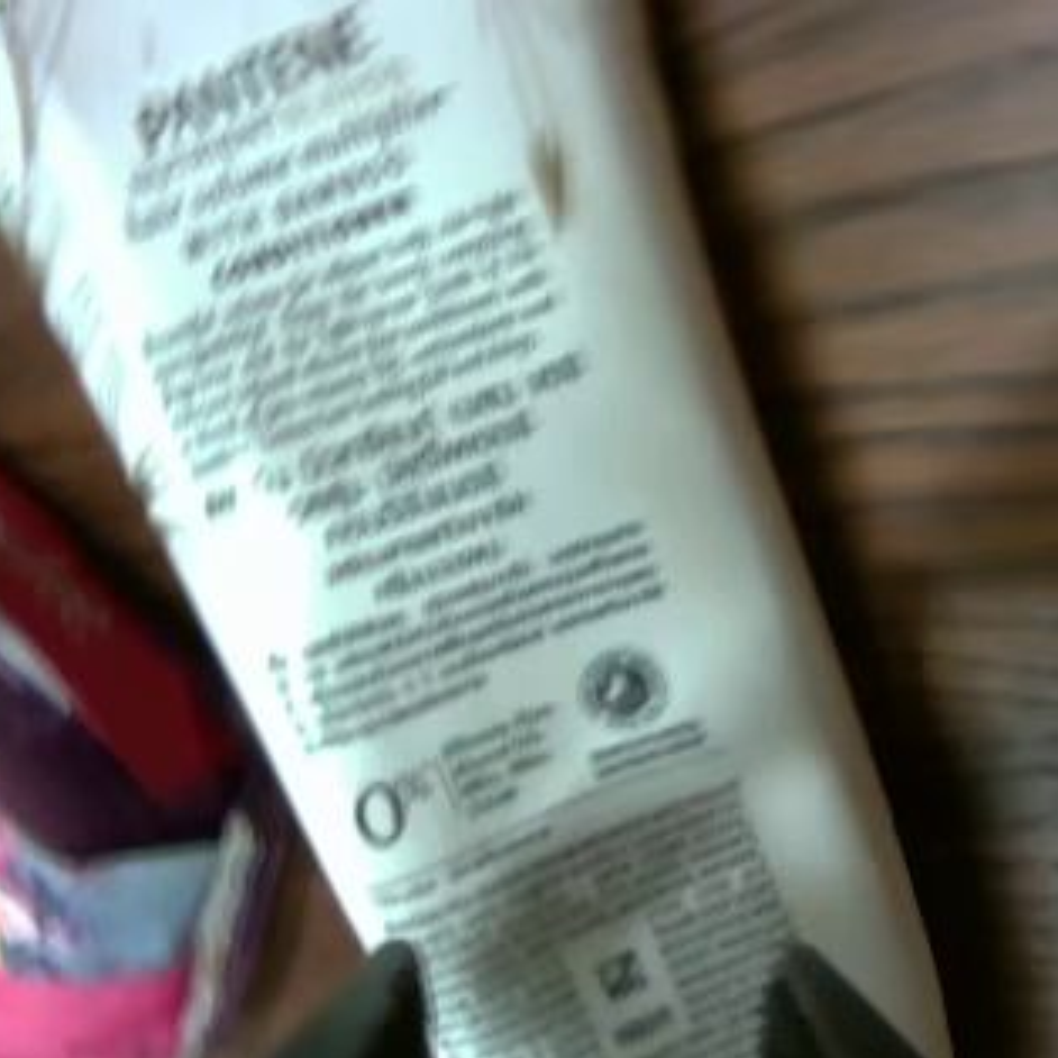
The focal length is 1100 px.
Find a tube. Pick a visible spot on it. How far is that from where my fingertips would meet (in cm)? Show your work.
Where the fingertips would meet: pixel (587, 1003), depth ~ 9.5 cm
Tube: pixel (335, 200), depth ~ 9.2 cm
Ahead = object depth - fingertip depth = 9.2 - 9.5 = -0.3 cm
Right of the fingertips ~ -2.1 cm
Down from the fingertips ~ -6.9 cm
Straight-line distance = sqrt(ahead**2 + right**2 + down**2) = sqrt((-0.3)**2 + (-2.1)**2 + (-6.9)**2) = 7.2 cm
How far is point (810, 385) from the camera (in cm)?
11.3
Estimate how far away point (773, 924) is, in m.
0.104
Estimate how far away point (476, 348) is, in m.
0.094
